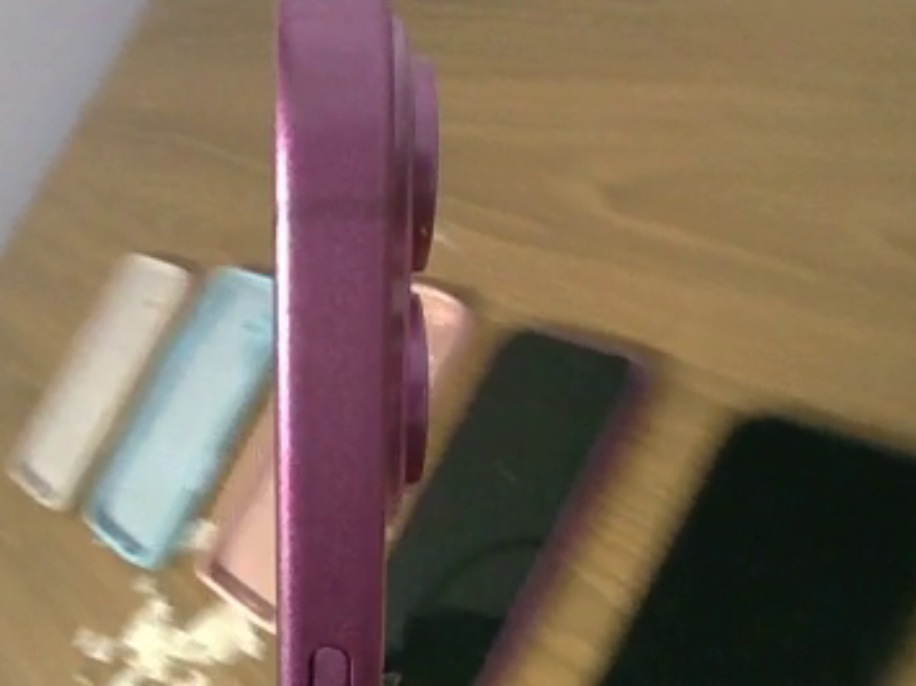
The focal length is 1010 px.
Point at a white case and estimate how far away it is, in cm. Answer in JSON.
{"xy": [145, 292], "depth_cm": 58.9}
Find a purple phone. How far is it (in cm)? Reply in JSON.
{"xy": [357, 140], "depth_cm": 6.5}
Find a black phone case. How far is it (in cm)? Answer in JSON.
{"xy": [545, 416], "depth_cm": 34.6}
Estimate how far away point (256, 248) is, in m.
0.537
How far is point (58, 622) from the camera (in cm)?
51.6
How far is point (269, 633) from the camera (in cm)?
40.6
